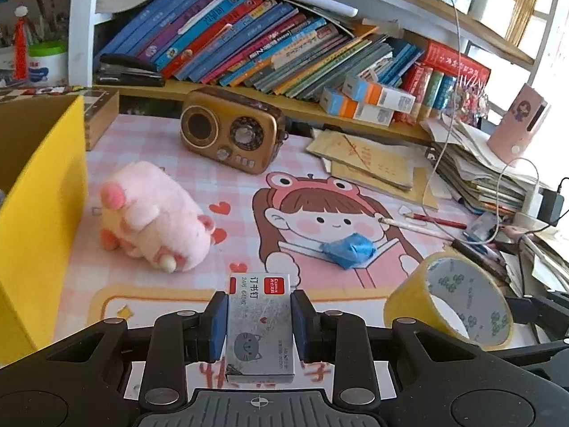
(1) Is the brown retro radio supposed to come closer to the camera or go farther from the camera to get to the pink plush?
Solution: closer
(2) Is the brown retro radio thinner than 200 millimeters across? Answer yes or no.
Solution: Yes
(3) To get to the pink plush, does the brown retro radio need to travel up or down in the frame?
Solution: down
